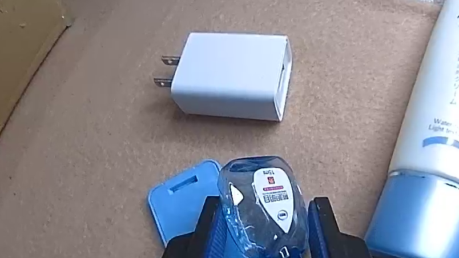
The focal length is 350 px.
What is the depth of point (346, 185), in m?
0.139
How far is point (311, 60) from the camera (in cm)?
16.9
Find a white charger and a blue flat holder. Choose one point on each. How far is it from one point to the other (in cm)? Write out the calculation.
White charger: at (233, 77), depth ≈ 14.5 cm
Blue flat holder: at (185, 205), depth ≈ 14.2 cm
Gap across the image ≈ 5.7 cm
Depth gap = 14.5 - 14.2 = 0.3 cm
Total distance = sqrt(gap across the image^2 + depth gap^2) = sqrt(5.7^2 + 0.3^2) = 5.7 cm
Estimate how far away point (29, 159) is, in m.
0.174
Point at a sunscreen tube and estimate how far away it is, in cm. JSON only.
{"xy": [453, 131], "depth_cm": 11.2}
